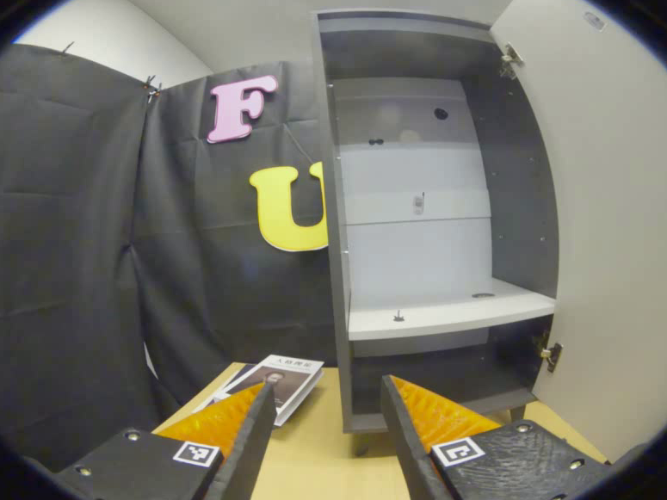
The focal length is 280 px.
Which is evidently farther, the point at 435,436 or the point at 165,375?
the point at 165,375

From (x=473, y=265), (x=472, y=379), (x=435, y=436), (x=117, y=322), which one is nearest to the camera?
(x=435, y=436)

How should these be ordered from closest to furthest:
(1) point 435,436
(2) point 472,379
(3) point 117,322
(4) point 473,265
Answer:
1. (1) point 435,436
2. (2) point 472,379
3. (4) point 473,265
4. (3) point 117,322

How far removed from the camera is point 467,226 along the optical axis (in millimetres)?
648

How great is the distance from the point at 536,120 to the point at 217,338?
4.020ft

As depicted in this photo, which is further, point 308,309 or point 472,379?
point 308,309

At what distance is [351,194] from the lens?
0.678 meters

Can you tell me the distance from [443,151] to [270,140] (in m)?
0.645

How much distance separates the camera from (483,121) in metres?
0.576

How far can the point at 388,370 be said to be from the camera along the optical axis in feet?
1.905

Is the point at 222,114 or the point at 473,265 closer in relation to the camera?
the point at 473,265

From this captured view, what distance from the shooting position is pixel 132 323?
32.59 inches

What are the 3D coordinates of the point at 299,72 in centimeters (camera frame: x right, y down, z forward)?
(-14.5, -89.7, 97.7)

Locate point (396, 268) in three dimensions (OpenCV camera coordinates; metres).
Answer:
(0.157, 0.051, 0.669)

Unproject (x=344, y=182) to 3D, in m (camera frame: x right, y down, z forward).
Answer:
(0.029, -0.194, 0.679)

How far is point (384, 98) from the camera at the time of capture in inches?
26.08

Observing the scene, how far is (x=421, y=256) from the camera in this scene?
2.173ft

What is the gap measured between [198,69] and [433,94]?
101.23 inches

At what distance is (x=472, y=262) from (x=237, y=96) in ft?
3.800

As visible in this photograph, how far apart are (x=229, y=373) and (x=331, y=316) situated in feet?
1.566

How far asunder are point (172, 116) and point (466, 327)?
1.400m

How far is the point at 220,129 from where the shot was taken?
971 mm

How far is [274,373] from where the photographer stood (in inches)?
26.03
